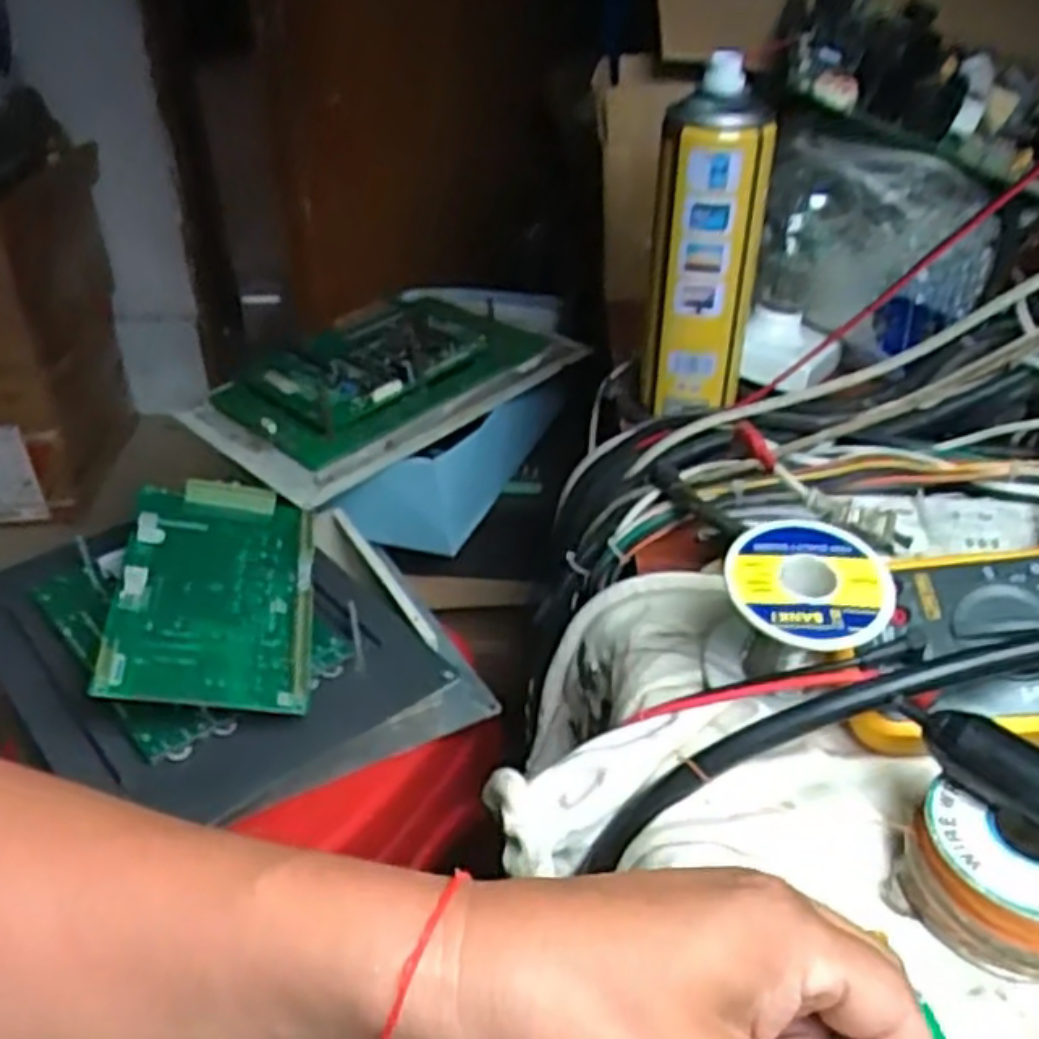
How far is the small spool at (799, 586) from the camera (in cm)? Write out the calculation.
Opposite edges: (725, 583), (896, 584)
Actual size ≈ 6.9 cm
Size in the image = √((896 - 725)² + (584 - 583)²) = 171 px
Focal length ≈ 1000 px
Distance from the camera = focal length × actual size / size in the image = 1000 × 6.9 / 171 = 40.4 cm
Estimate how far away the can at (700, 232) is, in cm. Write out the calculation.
Opposite edges: (727, 49), (693, 406)
Actual size ≈ 22.1 cm
Size in the image = √((727 - 693)² + (406 - 49)²) = 359 px
Distance from the camera = focal length × actual size / size in the image = 1000 × 22.1 / 359 = 61.6 cm
